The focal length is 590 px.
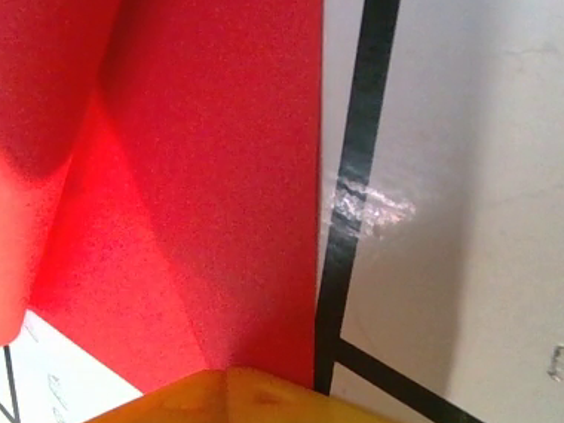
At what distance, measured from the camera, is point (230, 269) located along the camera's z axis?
0.086 m

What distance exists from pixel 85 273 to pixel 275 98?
6.5 centimetres

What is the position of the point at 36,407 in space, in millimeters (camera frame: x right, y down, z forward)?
(-70, 56, 161)

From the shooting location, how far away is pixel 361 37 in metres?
0.061

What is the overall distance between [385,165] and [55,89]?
50mm

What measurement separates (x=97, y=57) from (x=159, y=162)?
0.061 feet

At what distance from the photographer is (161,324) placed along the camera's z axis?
0.103m

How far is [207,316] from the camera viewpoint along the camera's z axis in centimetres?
9.3

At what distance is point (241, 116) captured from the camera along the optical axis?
2.94 inches

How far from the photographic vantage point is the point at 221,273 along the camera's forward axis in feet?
0.287

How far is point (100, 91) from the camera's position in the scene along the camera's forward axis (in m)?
0.092

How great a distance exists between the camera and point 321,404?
79 millimetres

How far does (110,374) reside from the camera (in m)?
0.123

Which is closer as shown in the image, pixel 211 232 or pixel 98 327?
pixel 211 232

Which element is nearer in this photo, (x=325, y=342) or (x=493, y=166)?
(x=493, y=166)

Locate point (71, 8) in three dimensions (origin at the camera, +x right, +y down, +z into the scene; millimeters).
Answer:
(-28, -27, 75)

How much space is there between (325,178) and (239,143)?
1.4 centimetres

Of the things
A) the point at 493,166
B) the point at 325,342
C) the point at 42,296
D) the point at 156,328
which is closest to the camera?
the point at 493,166

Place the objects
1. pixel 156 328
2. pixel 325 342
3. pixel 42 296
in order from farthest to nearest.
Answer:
pixel 42 296, pixel 156 328, pixel 325 342

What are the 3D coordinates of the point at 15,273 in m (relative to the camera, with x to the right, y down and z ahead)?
(-0.053, 0.012, 0.111)

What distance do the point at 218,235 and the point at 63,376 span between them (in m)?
0.081

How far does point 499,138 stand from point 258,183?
0.031 meters

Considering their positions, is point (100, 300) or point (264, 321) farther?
point (100, 300)
